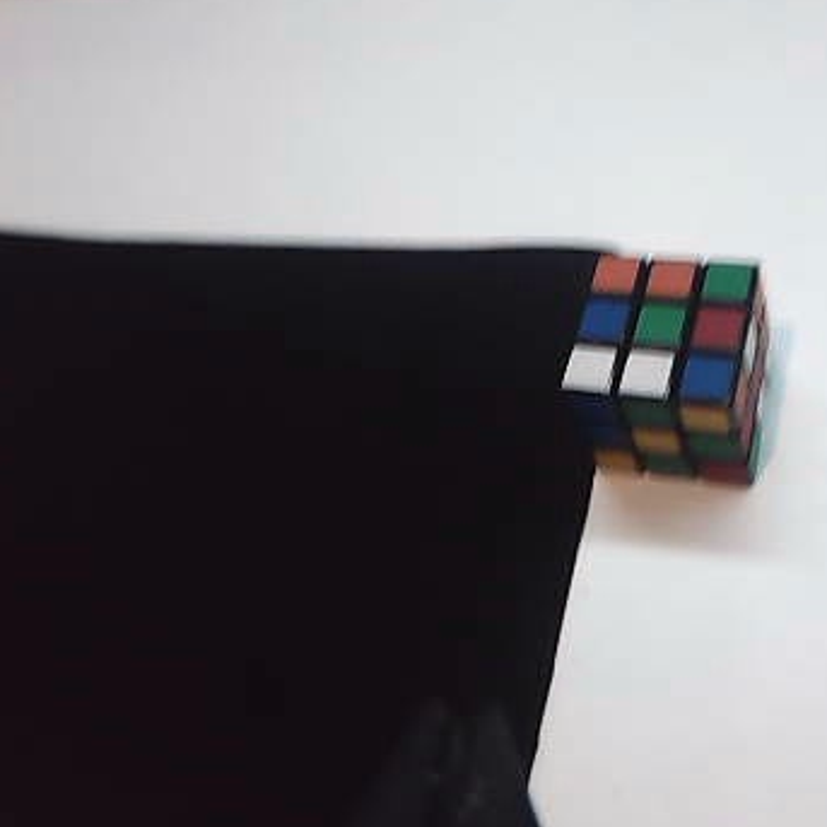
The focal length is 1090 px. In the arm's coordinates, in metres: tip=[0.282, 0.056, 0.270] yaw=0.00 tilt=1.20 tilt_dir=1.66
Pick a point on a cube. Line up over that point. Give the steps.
Cube: at (669, 367)
Where the gripper would land: below the picture
Gap right in the picture ≈ -0.004 m
Gap up in the picture ≈ 0.168 m
Picture right, in the arm's axes = (cos(yaw), sin(yaw)) = (cos(0.00), sin(0.00)) = (1.000, 0.000)
Picture up, in the arm's axes = (-sin(yaw), cos(yaw)) = (0.000, 1.000)
Move = gap right × picture right + gap up × picture up = -0.004 × (1.000, 0.000) + 0.168 × (0.000, 1.000) = (-0.004, 0.168) m
Target = tip + move = (0.282, 0.056) + (-0.004, 0.168) = (0.278, 0.224) m
Length of the move = √((-0.004)² + 0.168²) = 0.168 m
Lined up already (within 0.02 m)? 0.168 ≥ 0.02, so no
